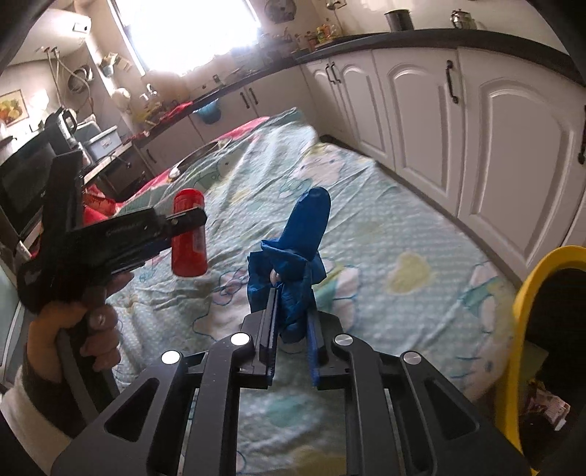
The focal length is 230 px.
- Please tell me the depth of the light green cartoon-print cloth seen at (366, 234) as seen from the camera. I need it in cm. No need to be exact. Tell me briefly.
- I'd say 18 cm.
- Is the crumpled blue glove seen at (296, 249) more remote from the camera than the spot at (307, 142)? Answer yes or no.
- No.
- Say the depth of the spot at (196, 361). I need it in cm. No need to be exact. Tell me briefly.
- 7 cm.
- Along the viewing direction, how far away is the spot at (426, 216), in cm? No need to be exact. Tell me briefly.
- 17 cm or so.
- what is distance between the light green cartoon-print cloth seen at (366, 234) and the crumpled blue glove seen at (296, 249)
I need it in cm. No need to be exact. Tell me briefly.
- About 9 cm.
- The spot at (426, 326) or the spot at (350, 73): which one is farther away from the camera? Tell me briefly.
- The spot at (350, 73) is further.
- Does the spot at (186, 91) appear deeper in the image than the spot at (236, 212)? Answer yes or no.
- Yes.
